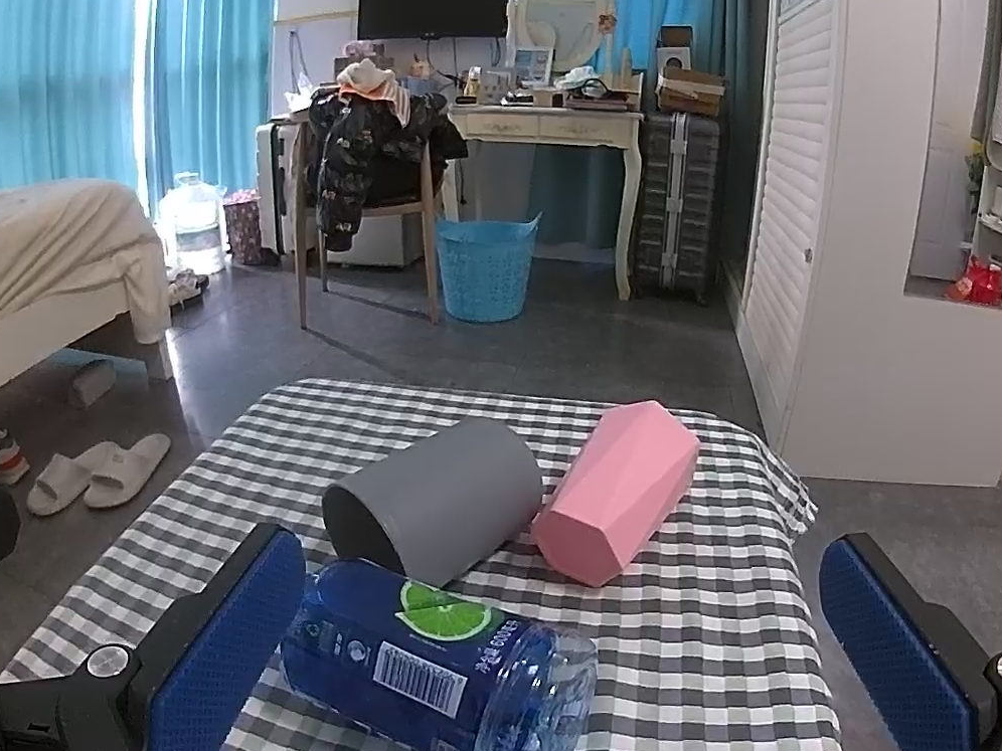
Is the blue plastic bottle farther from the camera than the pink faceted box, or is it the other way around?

the pink faceted box

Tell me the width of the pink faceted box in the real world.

55mm

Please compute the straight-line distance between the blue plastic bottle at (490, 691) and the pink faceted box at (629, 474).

155mm

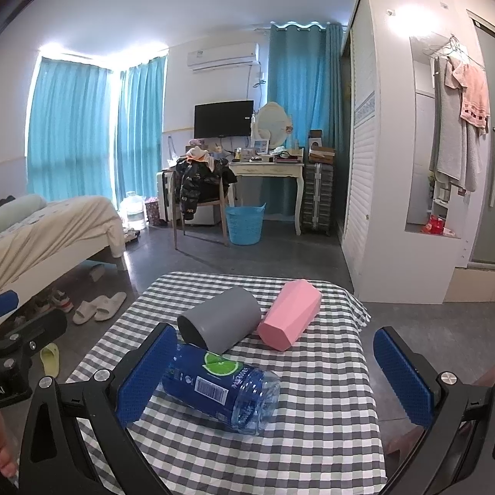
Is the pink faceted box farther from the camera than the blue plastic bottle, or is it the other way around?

the pink faceted box

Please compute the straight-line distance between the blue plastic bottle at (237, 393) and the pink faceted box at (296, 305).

160mm

